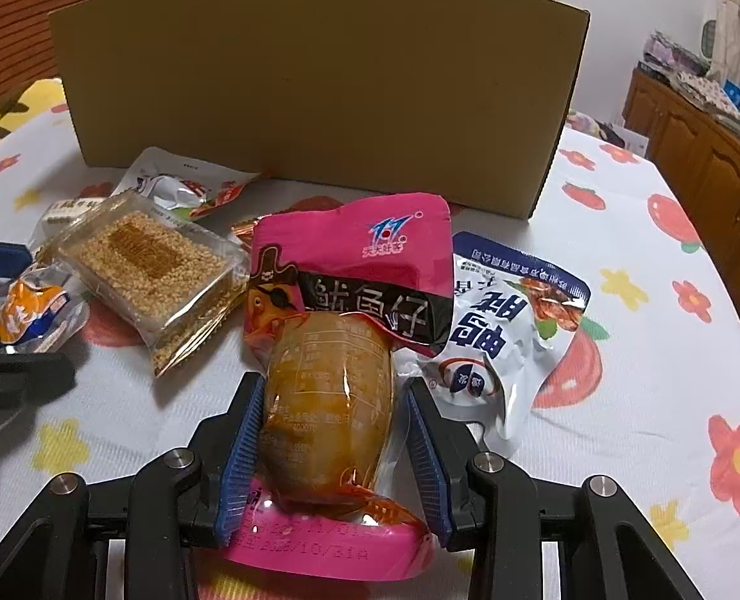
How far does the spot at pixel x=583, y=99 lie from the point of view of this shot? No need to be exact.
Somewhere near 174 centimeters.
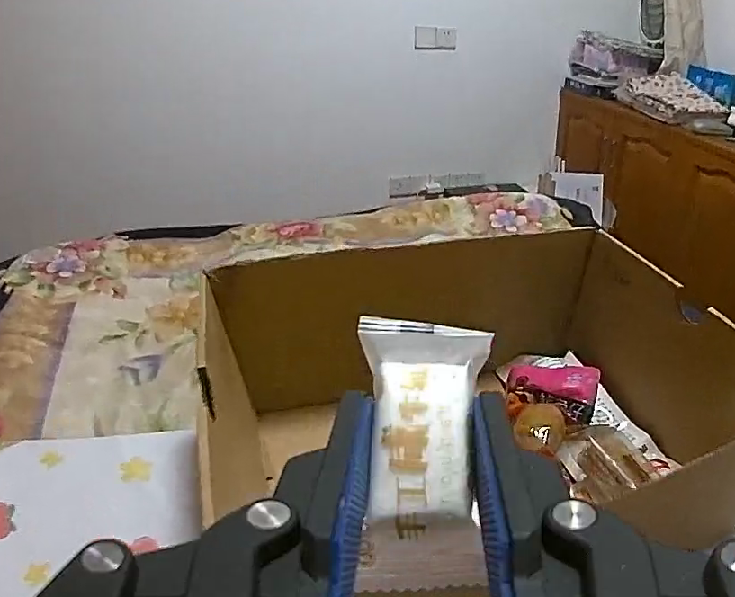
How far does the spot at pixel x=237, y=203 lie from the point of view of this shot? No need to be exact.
Somewhere near 209 centimeters.
